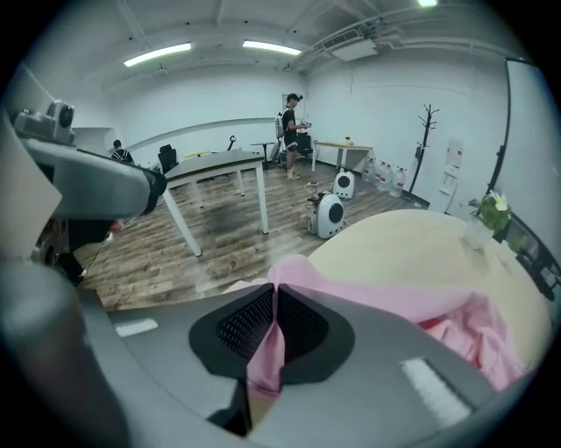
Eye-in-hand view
[request] Along the viewing direction, how far away is the surface at (240, 211)? A rough figure will do. Answer in a sentence.
[reply] I'd estimate 6 ft.
[request] How far from the camera would you say the surface at (318, 103) is? A rough figure will do. Answer in a sentence.
[reply] Its depth is about 10 ft.
[request] Measure the straight-line distance from the surface at (381, 117) to the surface at (233, 270). A rough figure will do. Tell me briefly.
[reply] 12 ft or so.
[request] What's the depth of the surface at (327, 106) in this frame? A rough figure will do. Tell me briefly.
[reply] Roughly 10 ft from the viewpoint.
[request] Between the surface at (384, 171) and the surface at (233, 270), what's closest to the camera? Tell me briefly.
[reply] Should be the surface at (233, 270).
[request] Determine whether the surface at (346, 130) is positioned farther from the camera than the surface at (381, 117). Answer yes or no.
[reply] yes
[request] From the surface at (240, 211), how far is the surface at (346, 130)? A rough figure will do. Answer in a sentence.
[reply] It comes to 11 ft.
[request] Please estimate how far the surface at (318, 103) lies from the surface at (384, 171). A rough figure will do. Answer in a sentence.
[reply] They're about 10 ft apart.
